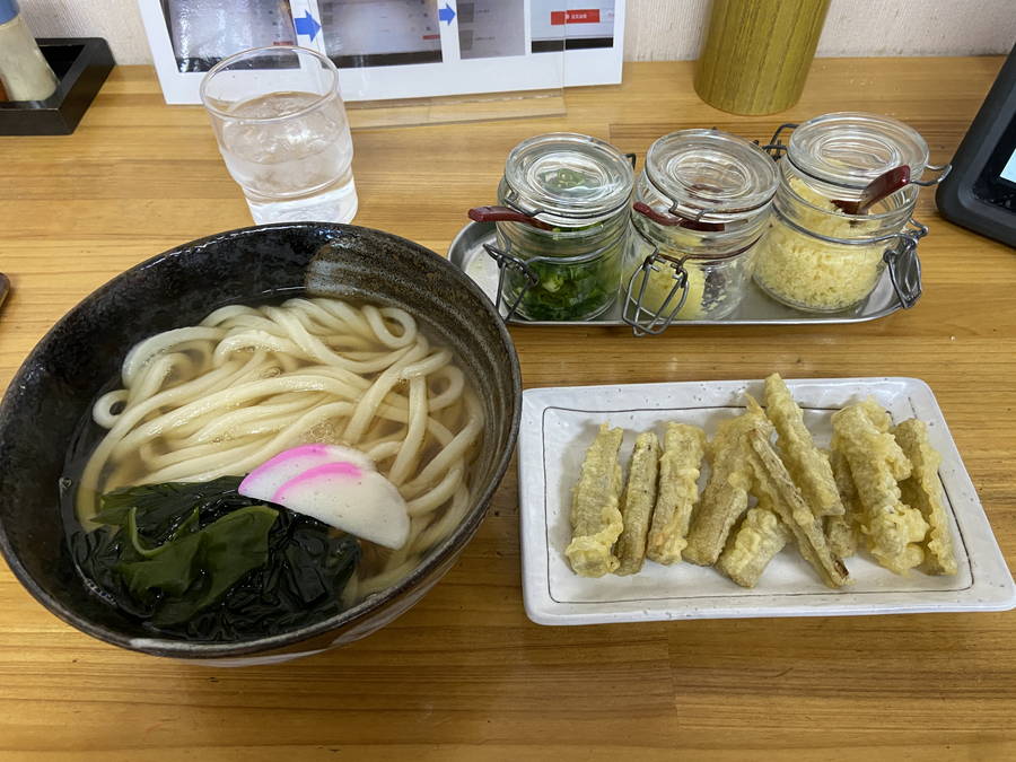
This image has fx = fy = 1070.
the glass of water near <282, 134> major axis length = 9.7 centimeters
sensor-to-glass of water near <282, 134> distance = 54.7 centimeters
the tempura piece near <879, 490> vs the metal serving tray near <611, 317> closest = The tempura piece
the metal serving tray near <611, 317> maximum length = 23.2 centimeters
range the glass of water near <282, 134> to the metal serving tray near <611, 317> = 19.2 centimeters
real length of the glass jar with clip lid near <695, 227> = 9.8 centimeters
